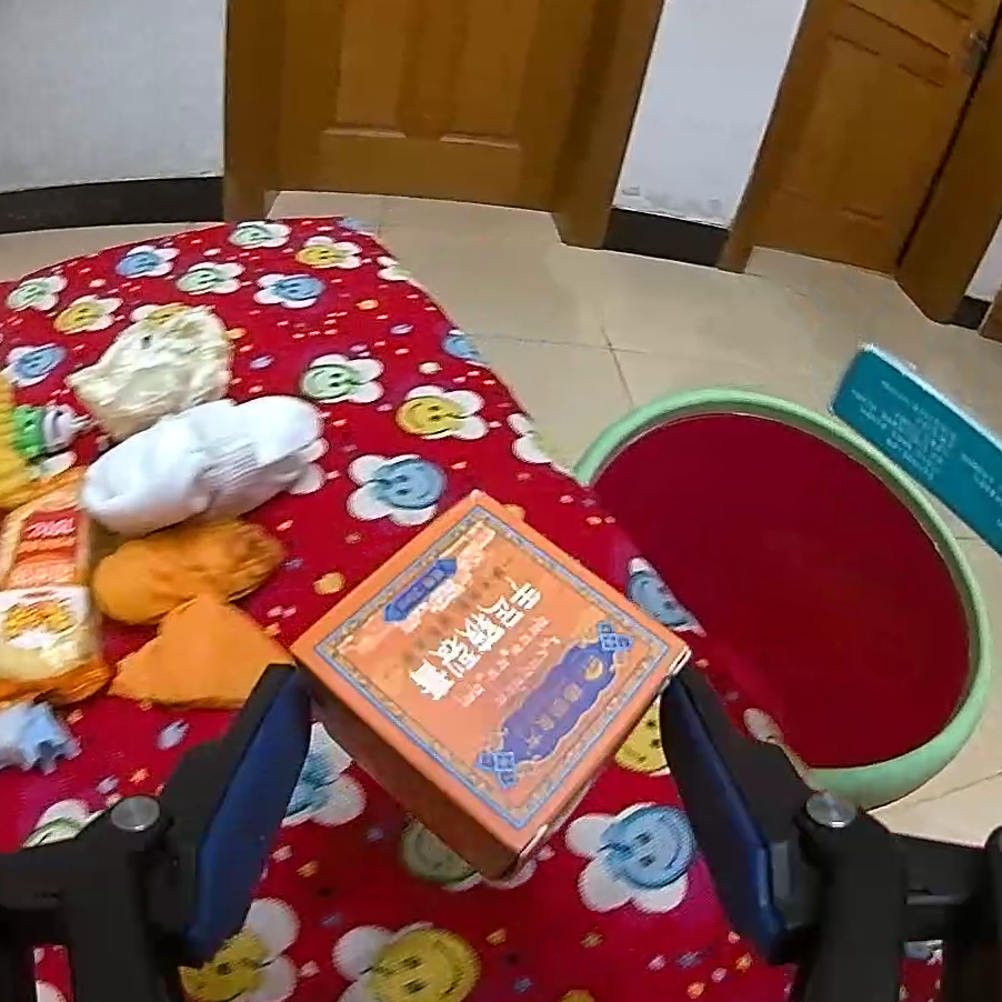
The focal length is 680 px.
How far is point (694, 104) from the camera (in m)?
1.42
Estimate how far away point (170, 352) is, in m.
0.23
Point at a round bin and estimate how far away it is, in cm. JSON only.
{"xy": [790, 590], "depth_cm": 44.3}
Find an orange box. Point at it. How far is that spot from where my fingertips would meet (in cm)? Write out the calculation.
Where the fingertips would meet: at (490, 679), depth ~ 13.1 cm
Orange box: at (490, 673), depth ~ 9.8 cm
Ahead = object depth - fingertip depth = 9.8 - 13.1 = -3.3 cm
Right of the fingertips ~ 0.0 cm
Down from the fingertips ~ -0.9 cm
Straight-line distance = sqrt(ahead**2 + right**2 + down**2) = sqrt((-3.3)**2 + 0.0**2 + (-0.9)**2) = 3.4 cm
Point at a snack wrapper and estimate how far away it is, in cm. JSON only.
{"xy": [40, 601], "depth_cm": 17.9}
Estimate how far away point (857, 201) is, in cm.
188.1
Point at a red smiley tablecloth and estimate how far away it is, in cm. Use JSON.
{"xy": [390, 990], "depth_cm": 14.1}
